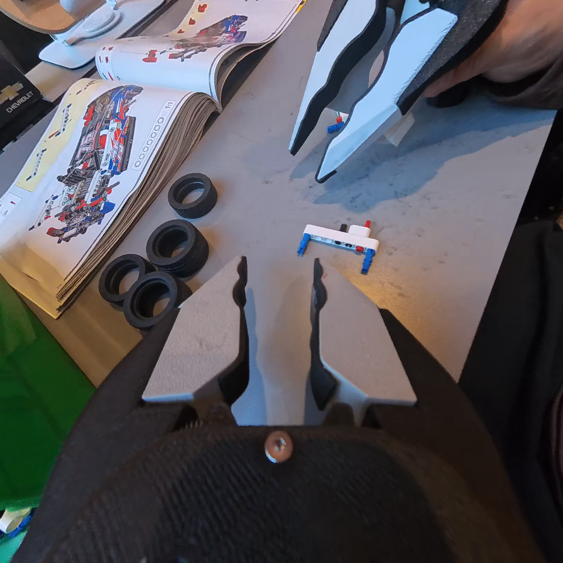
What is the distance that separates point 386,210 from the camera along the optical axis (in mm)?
182

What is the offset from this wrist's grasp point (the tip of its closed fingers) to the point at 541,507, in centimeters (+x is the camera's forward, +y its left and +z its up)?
(1.2, -18.1, -17.2)

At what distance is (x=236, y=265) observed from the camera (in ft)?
0.397

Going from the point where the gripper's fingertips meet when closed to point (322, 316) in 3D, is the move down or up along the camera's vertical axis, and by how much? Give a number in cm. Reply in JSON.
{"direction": "down", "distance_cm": 2.8}

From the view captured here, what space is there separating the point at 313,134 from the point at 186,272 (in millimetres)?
177

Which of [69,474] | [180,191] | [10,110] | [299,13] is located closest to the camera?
[69,474]

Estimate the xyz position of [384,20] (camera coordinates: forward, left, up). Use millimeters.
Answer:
(147, -64, 162)

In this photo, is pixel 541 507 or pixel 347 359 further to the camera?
pixel 541 507

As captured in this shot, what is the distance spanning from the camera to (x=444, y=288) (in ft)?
0.499

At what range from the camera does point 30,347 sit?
15.8 cm

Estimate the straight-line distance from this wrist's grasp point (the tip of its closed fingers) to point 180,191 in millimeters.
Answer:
137

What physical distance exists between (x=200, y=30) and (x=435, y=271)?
0.478 m

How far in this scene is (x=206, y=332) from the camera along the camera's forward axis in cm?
8.2

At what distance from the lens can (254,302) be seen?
0.174 meters

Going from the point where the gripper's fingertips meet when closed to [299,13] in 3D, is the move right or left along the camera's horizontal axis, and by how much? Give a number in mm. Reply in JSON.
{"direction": "right", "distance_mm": 25}

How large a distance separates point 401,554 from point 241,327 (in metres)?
0.064

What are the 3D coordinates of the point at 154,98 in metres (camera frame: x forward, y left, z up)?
(0.241, 0.129, 0.187)

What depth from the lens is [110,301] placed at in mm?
180

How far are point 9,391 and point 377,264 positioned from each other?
0.216 metres

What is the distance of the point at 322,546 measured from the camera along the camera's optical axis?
0.038 metres

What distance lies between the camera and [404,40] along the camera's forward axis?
0.431 ft

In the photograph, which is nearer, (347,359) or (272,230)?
(347,359)

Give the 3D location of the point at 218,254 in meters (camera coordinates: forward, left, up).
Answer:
(0.196, 0.052, 0.022)

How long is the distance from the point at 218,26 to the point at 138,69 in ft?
0.543

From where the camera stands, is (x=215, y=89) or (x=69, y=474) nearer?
(x=69, y=474)

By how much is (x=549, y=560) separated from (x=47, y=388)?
0.335m

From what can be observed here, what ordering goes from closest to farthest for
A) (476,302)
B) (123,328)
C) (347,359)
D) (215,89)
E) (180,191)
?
(347,359)
(476,302)
(123,328)
(180,191)
(215,89)
